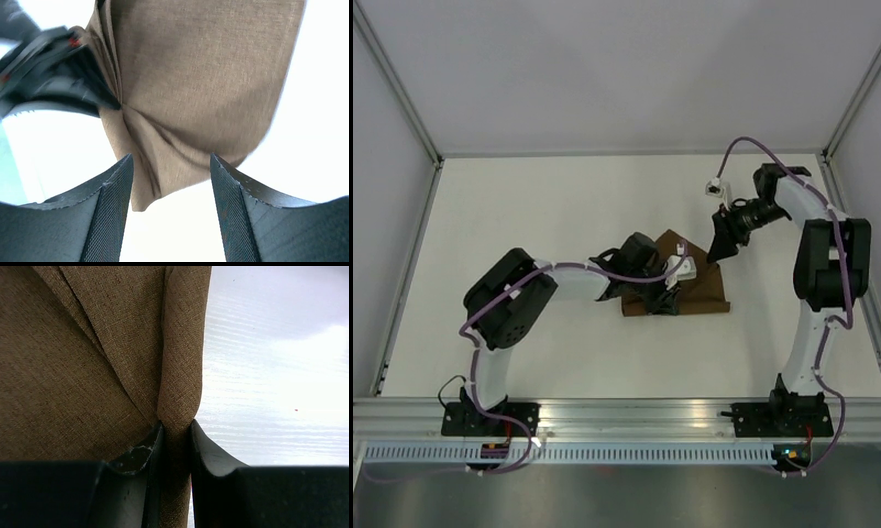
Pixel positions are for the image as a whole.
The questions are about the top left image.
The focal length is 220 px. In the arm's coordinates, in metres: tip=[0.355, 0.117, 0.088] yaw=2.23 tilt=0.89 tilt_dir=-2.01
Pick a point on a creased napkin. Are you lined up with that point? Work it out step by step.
Creased napkin: pixel (206, 82)
Where the gripper would land, going straight down: (210, 139)
Gap right in the image: about -0.004 m
Gap up in the image: about 0.057 m
Image right, in the arm's axes = (cos(yaw), sin(yaw)) = (cos(2.23), sin(2.23)) = (-0.612, 0.790)
Image up, in the arm's axes = (-sin(yaw), cos(yaw)) = (-0.790, -0.612)
Move = gap right * image right + gap up * image up = -0.004 * (-0.612, 0.790) + 0.057 * (-0.790, -0.612) = (-0.043, -0.038) m
New position = tip + move = (0.355, 0.117) + (-0.043, -0.038) = (0.312, 0.079) m
Length of the move = sqrt((-0.043)^2 + (-0.038)^2) = 0.057 m
Lined up (within 0.02 m)? 0.057 >= 0.02, so no
